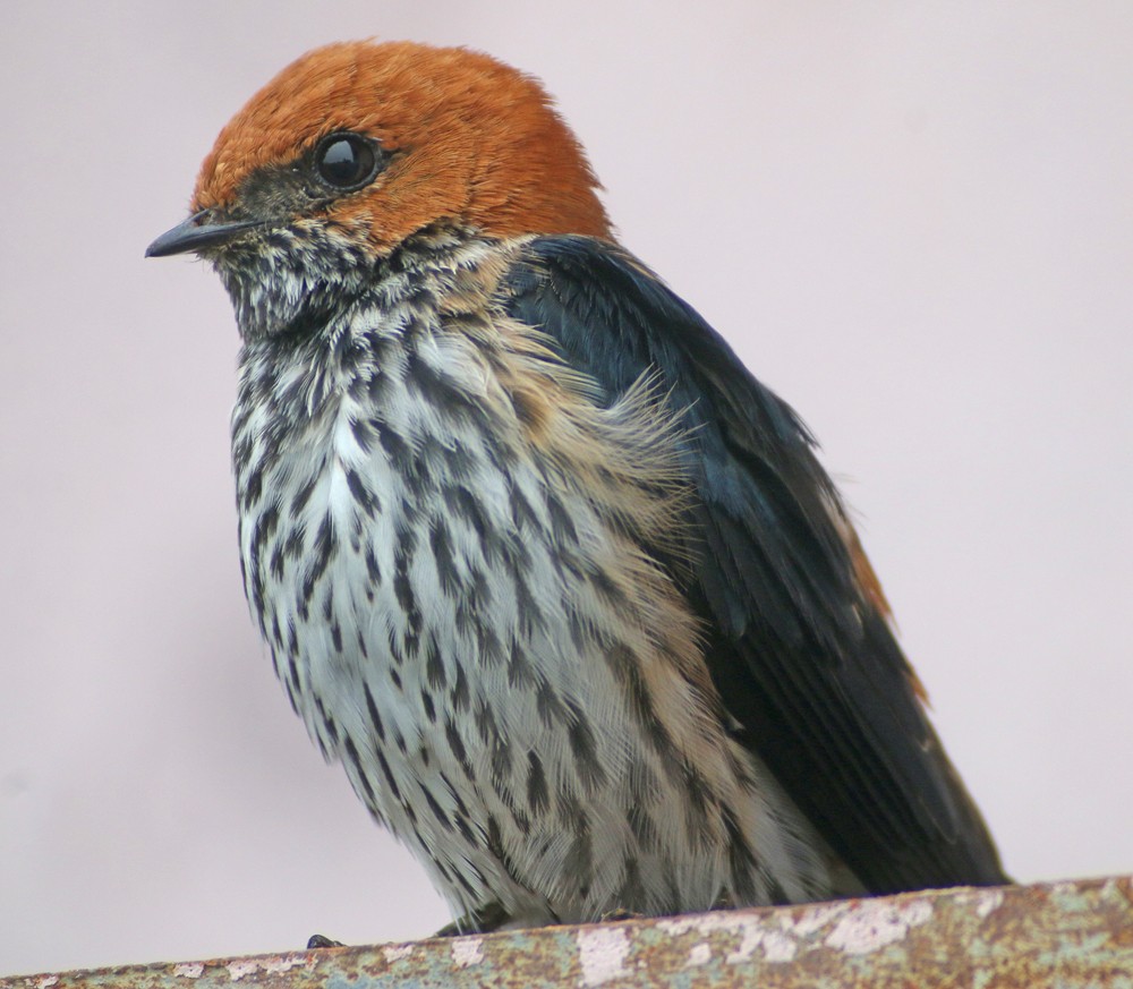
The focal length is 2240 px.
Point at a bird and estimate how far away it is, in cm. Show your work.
Location: (547, 523)
Edge pixels: (262, 88), (785, 897)
Span in the image = sqrt((785 - 262)^2 + (897 - 88)^2) = 963 px
True span: about 6.8 cm
Distance from the camera = focal length * true span / span in the image = 2240 * 6.8 / 963 = 15.8 cm
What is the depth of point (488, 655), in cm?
14.9
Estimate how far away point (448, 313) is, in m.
0.16
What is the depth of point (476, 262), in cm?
16.5
